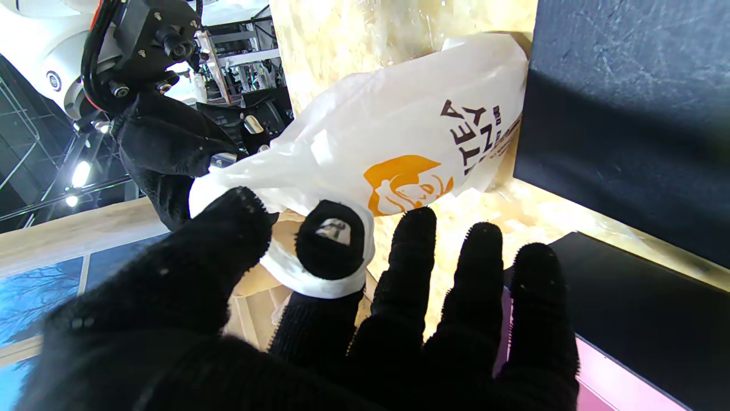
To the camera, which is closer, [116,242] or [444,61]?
[444,61]

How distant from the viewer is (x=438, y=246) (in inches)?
14.62

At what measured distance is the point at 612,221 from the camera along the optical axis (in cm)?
18.2

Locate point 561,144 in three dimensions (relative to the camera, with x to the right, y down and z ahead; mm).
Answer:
(108, -36, 168)

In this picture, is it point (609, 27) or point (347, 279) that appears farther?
point (609, 27)

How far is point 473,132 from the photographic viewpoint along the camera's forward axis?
17.1cm

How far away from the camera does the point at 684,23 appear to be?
10.9 centimetres

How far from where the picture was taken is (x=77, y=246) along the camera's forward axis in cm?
74.2

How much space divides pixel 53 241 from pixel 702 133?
1.104 m

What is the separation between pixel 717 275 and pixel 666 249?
21mm

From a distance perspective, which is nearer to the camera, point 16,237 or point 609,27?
point 609,27

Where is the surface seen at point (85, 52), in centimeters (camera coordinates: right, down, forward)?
(-16.8, -9.6, 18.6)

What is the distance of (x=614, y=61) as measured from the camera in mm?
133

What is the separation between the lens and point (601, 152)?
151 millimetres

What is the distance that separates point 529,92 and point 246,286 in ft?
1.923

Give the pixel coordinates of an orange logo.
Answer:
(402, 184)

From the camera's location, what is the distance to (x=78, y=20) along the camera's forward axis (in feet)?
0.652

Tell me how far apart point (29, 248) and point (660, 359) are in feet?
3.640
